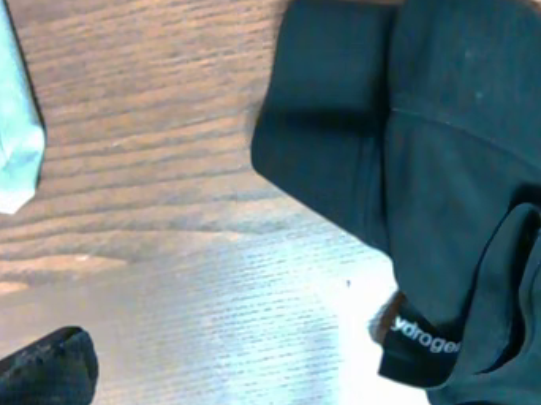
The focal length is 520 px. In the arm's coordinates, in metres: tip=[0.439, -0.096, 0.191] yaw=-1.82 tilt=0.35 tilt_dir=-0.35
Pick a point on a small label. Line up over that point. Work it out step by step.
Small label: at (421, 345)
Spot straight below the gripper: (329, 199)
Offset right in the picture ≈ 0.051 m
Offset up in the picture ≈ -0.084 m
Picture right, in the arm's axes = (cos(yaw), sin(yaw)) = (cos(-1.82), sin(-1.82)) = (-0.247, -0.969)
Picture up, in the arm's axes = (-sin(yaw), cos(yaw)) = (0.969, -0.247)
Move = offset right × picture right + offset up × picture up = 0.051 × (-0.247, -0.969) + (-0.084) × (0.969, -0.247) = (-0.094, -0.029) m
New position = tip + move = (0.439, -0.096) + (-0.094, -0.029) = (0.345, -0.125) m
Distance to move = √((-0.094)² + (-0.029)²) = 0.098 m
Lined up before the move (within 0.02 m)? 0.098 ≥ 0.02, so no
